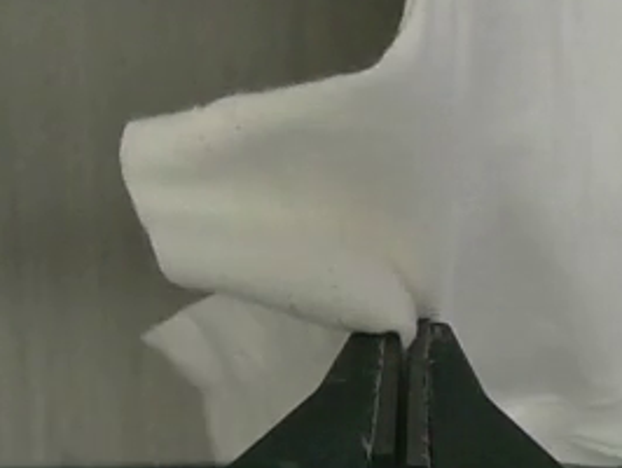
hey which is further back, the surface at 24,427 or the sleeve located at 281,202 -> the surface at 24,427
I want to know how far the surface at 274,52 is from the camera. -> 35.8 cm
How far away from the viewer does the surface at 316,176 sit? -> 14.7 cm
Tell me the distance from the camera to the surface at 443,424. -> 9.8 cm
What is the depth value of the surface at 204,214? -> 15.0 cm
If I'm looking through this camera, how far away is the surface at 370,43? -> 36.6 cm
